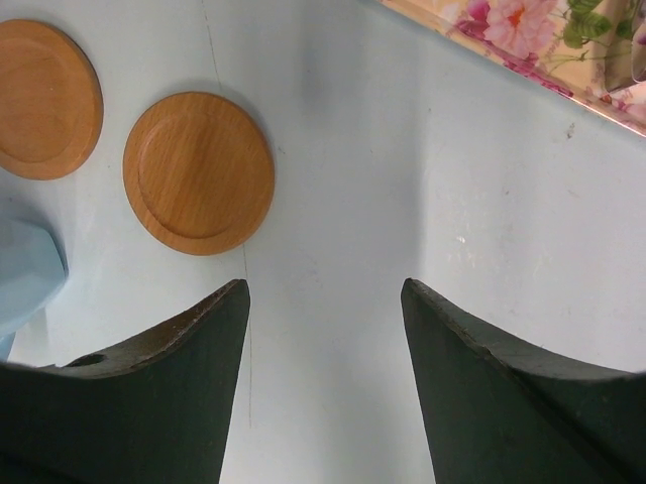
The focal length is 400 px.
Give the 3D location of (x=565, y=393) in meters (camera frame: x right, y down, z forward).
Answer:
(0.029, 0.018, 0.048)

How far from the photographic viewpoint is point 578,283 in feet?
0.644

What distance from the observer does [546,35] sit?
0.177 metres

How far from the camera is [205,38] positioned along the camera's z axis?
8.21 inches

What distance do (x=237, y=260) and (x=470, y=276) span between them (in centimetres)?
12.9

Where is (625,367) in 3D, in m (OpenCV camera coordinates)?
(0.152, 0.063, 0.200)

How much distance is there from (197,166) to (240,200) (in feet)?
0.101

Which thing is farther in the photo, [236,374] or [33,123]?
[33,123]

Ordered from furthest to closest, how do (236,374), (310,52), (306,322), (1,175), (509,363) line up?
(1,175), (306,322), (310,52), (236,374), (509,363)

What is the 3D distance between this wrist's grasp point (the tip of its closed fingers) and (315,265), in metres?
0.071

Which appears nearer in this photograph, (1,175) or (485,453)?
(485,453)

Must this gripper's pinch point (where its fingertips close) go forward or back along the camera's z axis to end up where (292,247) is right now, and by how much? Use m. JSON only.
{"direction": "forward", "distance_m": 0.071}

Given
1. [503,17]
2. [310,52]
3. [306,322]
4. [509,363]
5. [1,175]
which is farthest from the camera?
[1,175]

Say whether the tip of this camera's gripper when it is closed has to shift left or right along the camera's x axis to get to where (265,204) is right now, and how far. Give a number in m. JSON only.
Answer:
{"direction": "left", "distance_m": 0.032}

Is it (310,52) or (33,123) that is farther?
(33,123)

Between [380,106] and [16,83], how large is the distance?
0.211 m

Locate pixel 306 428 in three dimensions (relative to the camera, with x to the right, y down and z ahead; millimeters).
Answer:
(-13, 112, 241)

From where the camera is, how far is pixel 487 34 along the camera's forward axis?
0.594ft

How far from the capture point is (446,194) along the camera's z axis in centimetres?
20.0

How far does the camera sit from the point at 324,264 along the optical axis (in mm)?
219

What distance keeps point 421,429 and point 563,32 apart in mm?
215

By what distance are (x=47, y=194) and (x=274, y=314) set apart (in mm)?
161

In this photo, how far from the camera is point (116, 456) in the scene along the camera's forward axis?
0.206 feet

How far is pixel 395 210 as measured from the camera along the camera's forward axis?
207 mm

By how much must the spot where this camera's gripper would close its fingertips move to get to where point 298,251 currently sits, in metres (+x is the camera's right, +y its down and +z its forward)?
(-0.015, -0.013, 0.071)

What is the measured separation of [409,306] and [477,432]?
0.064 metres

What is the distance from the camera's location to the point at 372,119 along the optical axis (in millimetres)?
200
